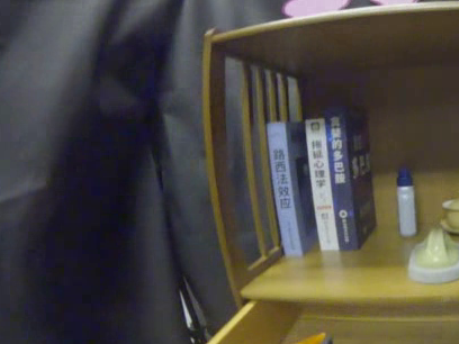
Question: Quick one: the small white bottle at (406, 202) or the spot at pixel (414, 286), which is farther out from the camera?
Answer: The small white bottle at (406, 202) is further away.

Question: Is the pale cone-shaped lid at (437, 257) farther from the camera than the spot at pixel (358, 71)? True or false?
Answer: False.

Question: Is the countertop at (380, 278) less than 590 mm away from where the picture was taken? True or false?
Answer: True.

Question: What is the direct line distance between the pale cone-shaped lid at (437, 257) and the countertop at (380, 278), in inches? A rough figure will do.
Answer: Somewhere around 3 in.

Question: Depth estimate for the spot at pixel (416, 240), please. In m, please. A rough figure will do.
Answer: Estimated at 0.56 m.

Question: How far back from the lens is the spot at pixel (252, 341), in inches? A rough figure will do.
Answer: 18 in from the camera.

